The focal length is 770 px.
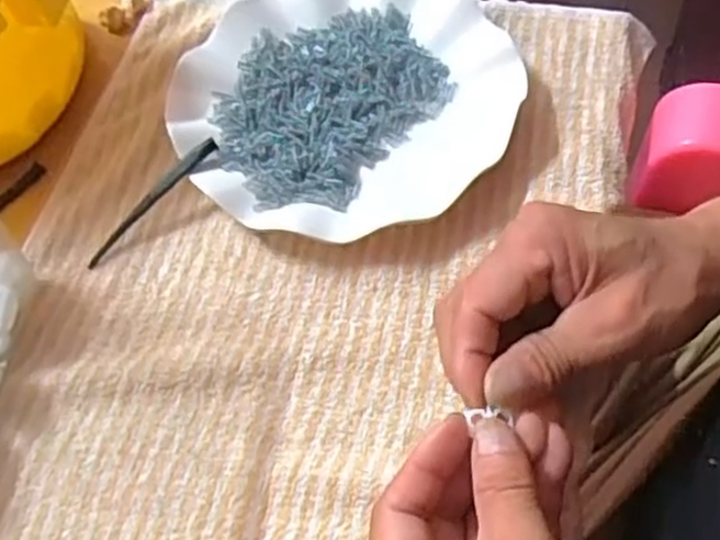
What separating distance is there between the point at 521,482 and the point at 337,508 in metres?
0.097

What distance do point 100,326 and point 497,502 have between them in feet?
0.735

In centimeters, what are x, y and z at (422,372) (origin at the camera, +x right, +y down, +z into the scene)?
(3.0, 4.8, 35.6)

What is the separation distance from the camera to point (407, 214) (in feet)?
1.236

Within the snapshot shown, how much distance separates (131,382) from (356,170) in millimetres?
153

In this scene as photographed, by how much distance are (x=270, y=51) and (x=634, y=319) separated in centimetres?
26.6

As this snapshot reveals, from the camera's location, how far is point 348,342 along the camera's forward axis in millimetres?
367

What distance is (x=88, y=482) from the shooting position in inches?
14.01

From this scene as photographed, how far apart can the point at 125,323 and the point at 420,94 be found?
197 millimetres

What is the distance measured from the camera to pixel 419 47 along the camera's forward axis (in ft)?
1.437

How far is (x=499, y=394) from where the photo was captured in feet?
0.944

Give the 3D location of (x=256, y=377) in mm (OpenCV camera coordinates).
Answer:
(-47, 50, 365)

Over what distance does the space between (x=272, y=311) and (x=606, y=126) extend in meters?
0.204

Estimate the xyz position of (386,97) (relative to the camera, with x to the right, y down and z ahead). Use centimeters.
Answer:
(1.6, -9.6, 42.5)

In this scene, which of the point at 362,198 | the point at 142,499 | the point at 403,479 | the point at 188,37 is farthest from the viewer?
the point at 188,37

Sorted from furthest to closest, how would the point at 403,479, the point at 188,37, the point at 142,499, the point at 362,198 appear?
the point at 188,37 > the point at 362,198 > the point at 142,499 > the point at 403,479

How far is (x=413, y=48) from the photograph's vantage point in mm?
438

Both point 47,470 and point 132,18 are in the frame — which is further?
point 132,18

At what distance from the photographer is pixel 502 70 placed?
0.411m

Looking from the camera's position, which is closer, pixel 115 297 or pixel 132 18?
pixel 115 297

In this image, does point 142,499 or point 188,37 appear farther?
point 188,37

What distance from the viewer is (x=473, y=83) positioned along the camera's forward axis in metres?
0.418

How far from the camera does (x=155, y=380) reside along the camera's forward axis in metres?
0.371
